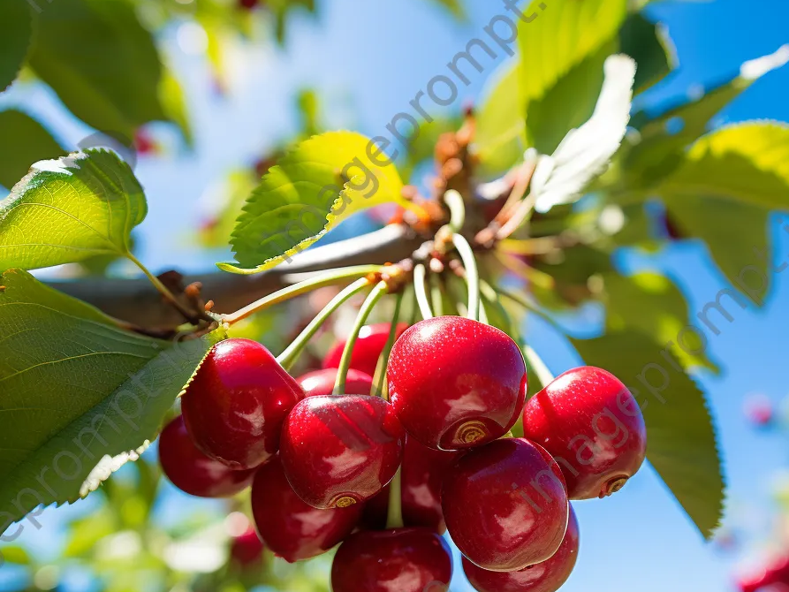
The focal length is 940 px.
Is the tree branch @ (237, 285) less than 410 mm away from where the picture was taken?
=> yes
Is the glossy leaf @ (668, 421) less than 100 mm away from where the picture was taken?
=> no
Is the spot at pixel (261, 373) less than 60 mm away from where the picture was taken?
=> no
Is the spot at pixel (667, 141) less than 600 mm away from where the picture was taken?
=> yes
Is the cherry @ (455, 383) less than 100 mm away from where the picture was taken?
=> no
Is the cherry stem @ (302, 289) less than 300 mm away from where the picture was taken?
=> yes
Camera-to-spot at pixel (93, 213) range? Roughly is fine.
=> 169 mm
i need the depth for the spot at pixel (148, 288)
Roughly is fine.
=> 184 mm
